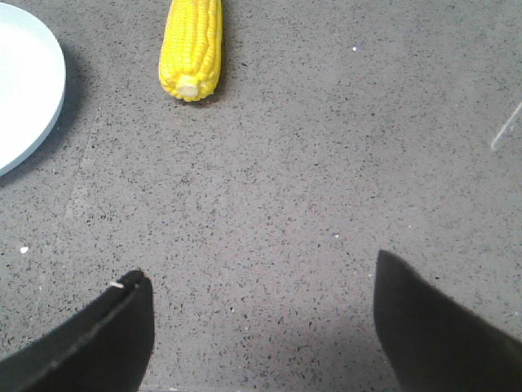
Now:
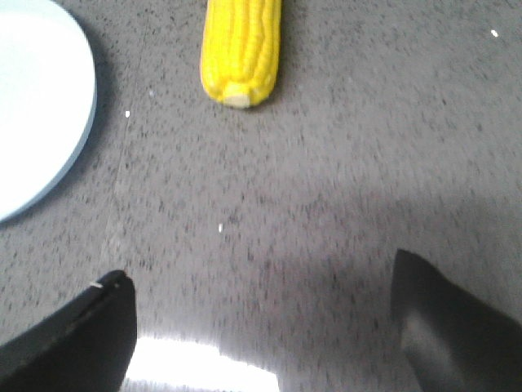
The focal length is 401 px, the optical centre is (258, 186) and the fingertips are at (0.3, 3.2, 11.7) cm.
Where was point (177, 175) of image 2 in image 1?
[136, 151]
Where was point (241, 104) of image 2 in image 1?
[191, 94]
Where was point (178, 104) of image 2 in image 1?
[139, 103]
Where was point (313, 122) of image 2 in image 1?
[249, 113]
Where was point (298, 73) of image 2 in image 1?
[237, 82]
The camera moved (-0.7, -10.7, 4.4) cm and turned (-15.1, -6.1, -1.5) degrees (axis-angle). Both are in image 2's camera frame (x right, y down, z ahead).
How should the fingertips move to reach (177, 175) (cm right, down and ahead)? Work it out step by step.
In image 1: (136, 151)
Lens distortion: small
Corrected for the turn = (136, 151) rotated by (15.1, 6.1, 1.5) degrees = (178, 39)
Disparity in y = 39 − 175 = -136 px
Pixels from centre = 39 − 186 = -147 px
Depth = (focal length × move down − pixels from centre × move ahead) ÷ disparity = (401 × (-10.7) − (-147) × 4.4) ÷ (-136) = (-4290.7 − (-646.8)) ÷ (-136) = -3643.9 ÷ (-136) = 26.8 cm
Right of the camera = (x − centre x) × depth ÷ focal length = (177 − 258) × 26.8 ÷ 401 = -5.4 cm
Down from the camera = (y − centre y) × depth ÷ focal length = (175 − 186) × 26.8 ÷ 401 = -0.7 cm
Offset = (right, down, depth) − fingertips = (-5.4, -0.7, 26.8) − (0.3, 3.2, 11.7) = (-5.7, -3.9, 15.1) cm
Is that point where the fingertips would close? no
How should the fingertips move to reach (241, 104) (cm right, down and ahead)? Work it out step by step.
In image 1: (191, 94)
Lens distortion: small
Corrected for the turn = (191, 94) rotated by (15.1, 6.1, 1.5) degrees = (234, -27)
Disparity in y = -27 − 104 = -131 px
Pixels from centre = -27 − 186 = -213 px
Depth = (focal length × move down − pixels from centre × move ahead) ÷ disparity = (401 × (-10.7) − (-213) × 4.4) ÷ (-131) = (-4290.7 − (-937.2)) ÷ (-131) = -3353.5 ÷ (-131) = 25.6 cm
Right of the camera = (x − centre x) × depth ÷ focal length = (241 − 258) × 25.6 ÷ 401 = -1.1 cm
Down from the camera = (y − centre y) × depth ÷ focal length = (104 − 186) × 25.6 ÷ 401 = -5.2 cm
Offset = (right, down, depth) − fingertips = (-1.1, -5.2, 25.6) − (0.3, 3.2, 11.7) = (-1.4, -8.4, 13.9) cm
Is that point where the fingertips would close? no
